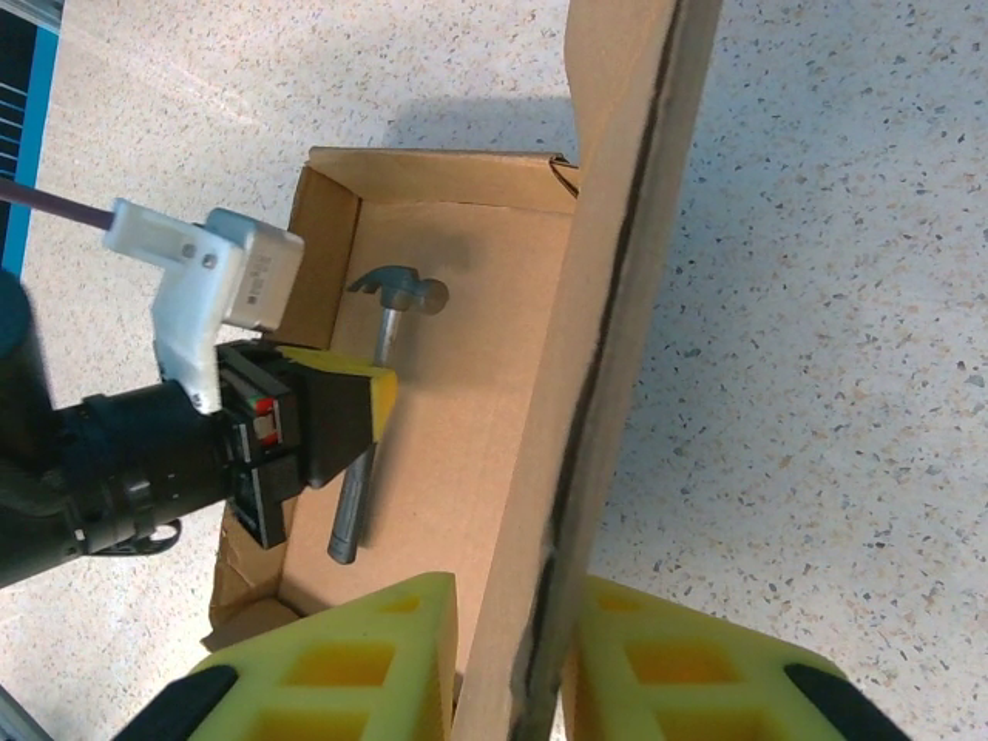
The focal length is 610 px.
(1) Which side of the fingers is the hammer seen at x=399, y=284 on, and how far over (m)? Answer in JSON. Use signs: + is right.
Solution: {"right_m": -0.056}
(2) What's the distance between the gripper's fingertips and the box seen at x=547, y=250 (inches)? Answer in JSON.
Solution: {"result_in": 9.2}
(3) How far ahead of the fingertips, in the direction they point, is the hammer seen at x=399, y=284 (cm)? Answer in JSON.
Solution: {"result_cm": 25.3}
